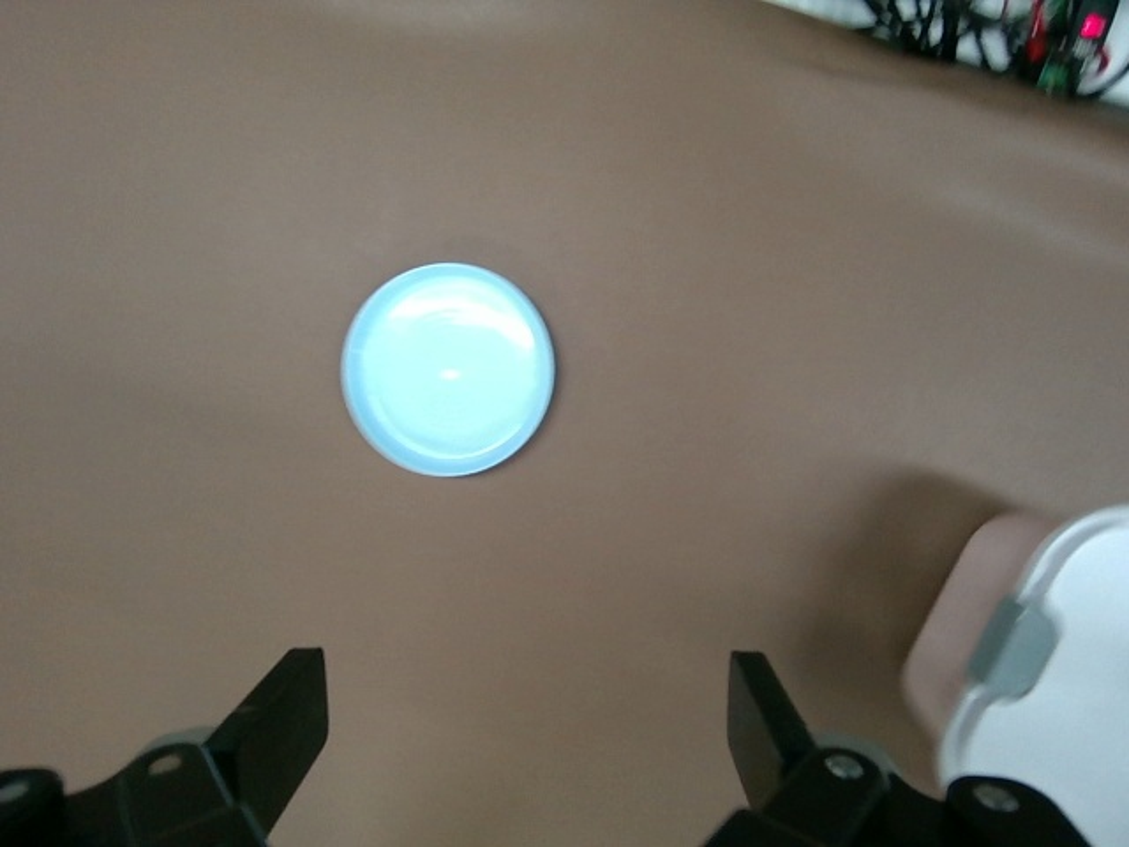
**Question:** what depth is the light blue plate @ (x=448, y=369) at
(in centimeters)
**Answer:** 60.4 centimeters

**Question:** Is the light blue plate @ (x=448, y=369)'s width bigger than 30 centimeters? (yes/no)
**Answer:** no

